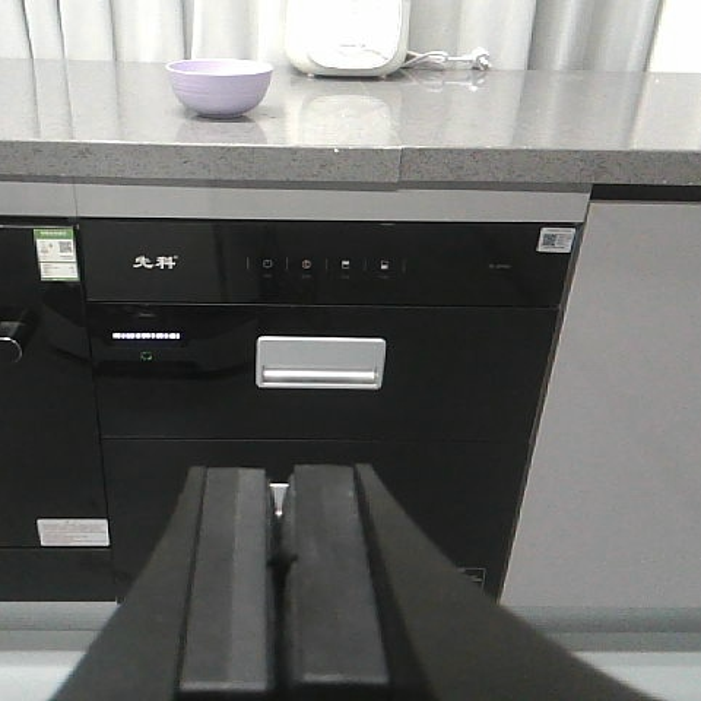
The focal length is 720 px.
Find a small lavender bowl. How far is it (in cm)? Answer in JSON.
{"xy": [222, 88], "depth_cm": 85.6}
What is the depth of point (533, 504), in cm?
104.2
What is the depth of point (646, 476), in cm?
102.3
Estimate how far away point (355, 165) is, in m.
0.797
